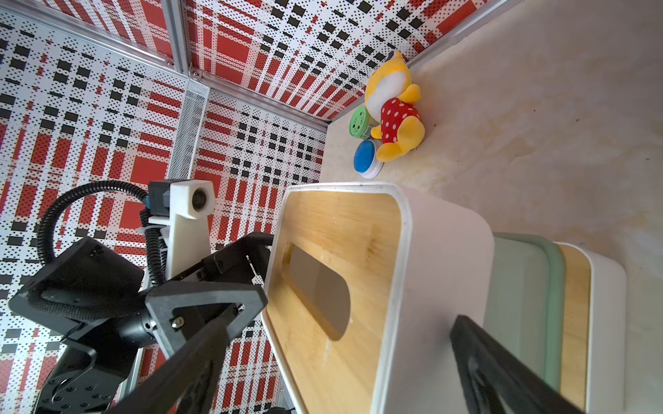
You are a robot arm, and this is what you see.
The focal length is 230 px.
Would a sideways shift to the camera's right take the gripper toward or away from the plush toy?
A) toward
B) away from
=> A)
If the camera were rotated 180 degrees about its viewing axis, would the plush toy appear to the left of the gripper?
A) no
B) yes
=> B)
